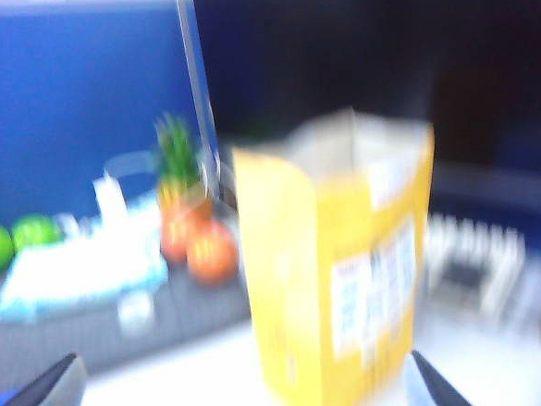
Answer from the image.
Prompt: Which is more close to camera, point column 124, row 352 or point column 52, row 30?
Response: Point column 124, row 352.

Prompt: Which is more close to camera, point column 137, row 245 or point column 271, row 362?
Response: Point column 271, row 362.

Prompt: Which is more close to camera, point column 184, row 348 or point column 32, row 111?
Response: Point column 184, row 348.

